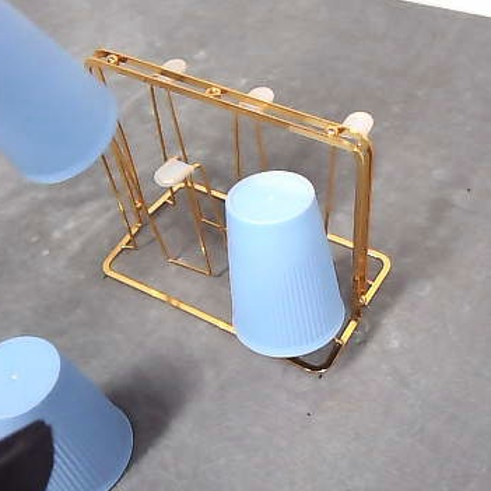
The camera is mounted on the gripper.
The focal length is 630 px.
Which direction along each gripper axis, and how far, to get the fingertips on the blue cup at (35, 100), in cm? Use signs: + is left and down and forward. [11.2, -4.8, 19.0]
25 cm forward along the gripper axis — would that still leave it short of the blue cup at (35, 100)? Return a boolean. False
